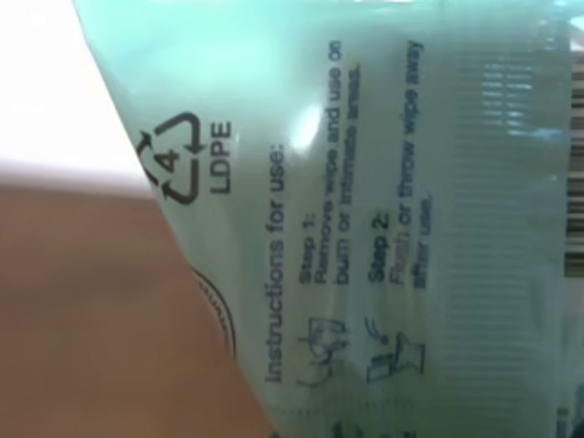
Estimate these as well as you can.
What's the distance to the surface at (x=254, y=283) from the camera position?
about 6.3 cm
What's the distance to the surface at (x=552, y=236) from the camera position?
about 5.6 cm
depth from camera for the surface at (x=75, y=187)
about 62.4 cm
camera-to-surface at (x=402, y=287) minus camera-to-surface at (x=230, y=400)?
about -42.0 cm
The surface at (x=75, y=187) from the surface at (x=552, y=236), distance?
about 61.4 cm
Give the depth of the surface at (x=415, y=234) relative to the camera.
about 5.9 cm
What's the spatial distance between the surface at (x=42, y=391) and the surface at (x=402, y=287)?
about 49.3 cm
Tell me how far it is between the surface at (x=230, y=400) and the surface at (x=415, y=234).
about 44.7 cm
